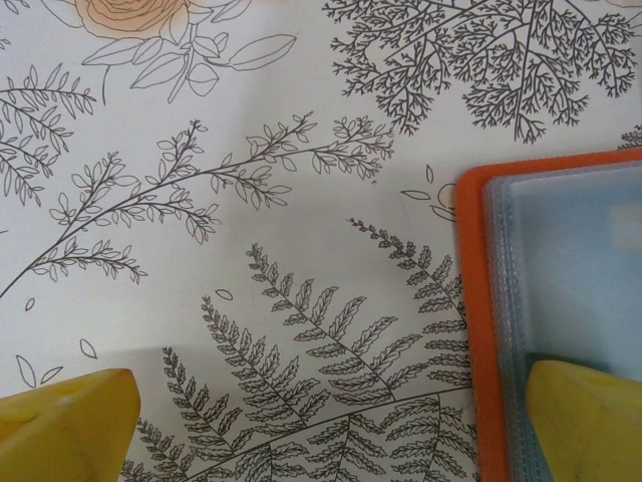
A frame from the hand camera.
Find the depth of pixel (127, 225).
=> 11.3 cm
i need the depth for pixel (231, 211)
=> 11.1 cm
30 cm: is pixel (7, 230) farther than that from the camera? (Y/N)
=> N
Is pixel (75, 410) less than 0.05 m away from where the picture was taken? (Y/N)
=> N
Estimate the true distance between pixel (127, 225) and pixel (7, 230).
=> 3.8 cm
